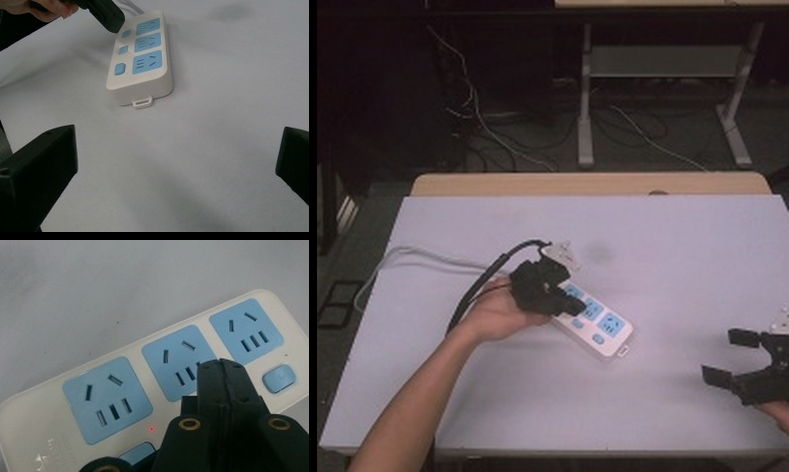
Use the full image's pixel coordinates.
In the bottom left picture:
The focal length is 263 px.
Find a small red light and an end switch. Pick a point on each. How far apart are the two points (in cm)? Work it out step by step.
Small red light: pixel (152, 429), depth ≈ 12.6 cm
End switch: pixel (276, 378), depth ≈ 14.2 cm
Offset across the image ≈ 6.9 cm
Depth offset = 14.2 − 12.6 = 1.6 cm
Distance = √(offset across the image² + depth offset²) = √(6.9² + 1.6²) = 7.1 cm
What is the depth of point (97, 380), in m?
0.13
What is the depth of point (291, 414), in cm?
16.7
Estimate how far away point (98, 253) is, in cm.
19.3
